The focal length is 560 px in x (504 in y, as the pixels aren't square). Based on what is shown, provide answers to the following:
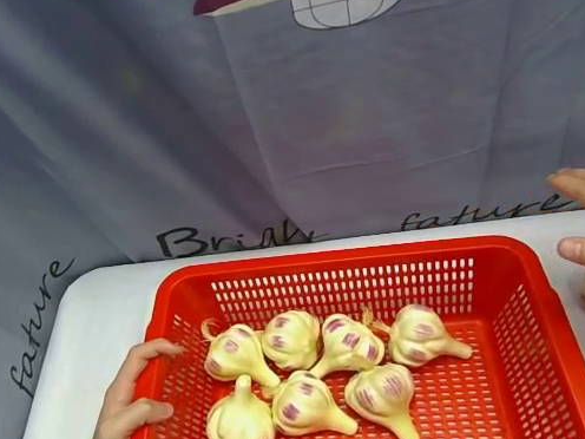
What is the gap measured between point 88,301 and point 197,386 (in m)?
0.232

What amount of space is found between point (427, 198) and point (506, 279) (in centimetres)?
14.1

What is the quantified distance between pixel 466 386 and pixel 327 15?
0.383 m

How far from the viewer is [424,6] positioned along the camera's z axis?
404mm

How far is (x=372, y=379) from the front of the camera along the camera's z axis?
484 millimetres

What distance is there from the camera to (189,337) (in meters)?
0.548

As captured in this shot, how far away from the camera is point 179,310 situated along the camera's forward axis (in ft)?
1.768

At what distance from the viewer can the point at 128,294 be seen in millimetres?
685

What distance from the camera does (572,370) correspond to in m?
0.419

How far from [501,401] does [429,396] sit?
0.206 ft

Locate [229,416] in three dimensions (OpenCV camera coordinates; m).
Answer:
(-0.055, 0.190, 0.484)

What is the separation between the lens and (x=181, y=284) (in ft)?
1.740

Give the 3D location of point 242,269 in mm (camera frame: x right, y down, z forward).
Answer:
(-49, 54, 539)

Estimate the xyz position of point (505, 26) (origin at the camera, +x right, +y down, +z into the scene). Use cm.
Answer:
(16.2, -16.3, 43.4)

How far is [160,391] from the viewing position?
0.477 m

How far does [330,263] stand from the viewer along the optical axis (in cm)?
54.1
